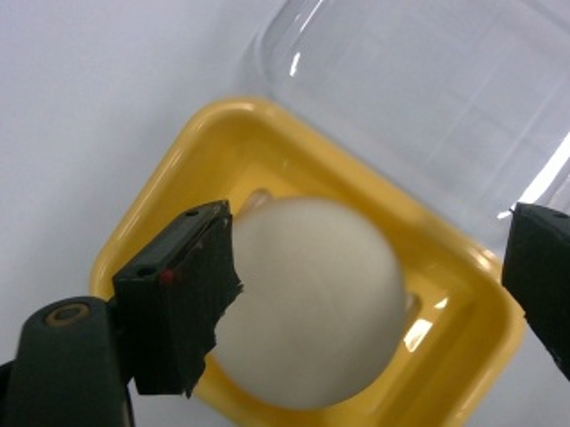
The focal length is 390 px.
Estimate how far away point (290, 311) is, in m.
0.117
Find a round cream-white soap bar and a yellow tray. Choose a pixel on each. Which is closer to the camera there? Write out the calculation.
Round cream-white soap bar: at (310, 329), depth ≈ 11.6 cm
Yellow tray: at (245, 149), depth ≈ 14.6 cm
Depths: 11.6 < 14.6
Closer: round cream-white soap bar
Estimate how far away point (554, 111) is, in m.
0.159
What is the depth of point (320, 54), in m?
0.161
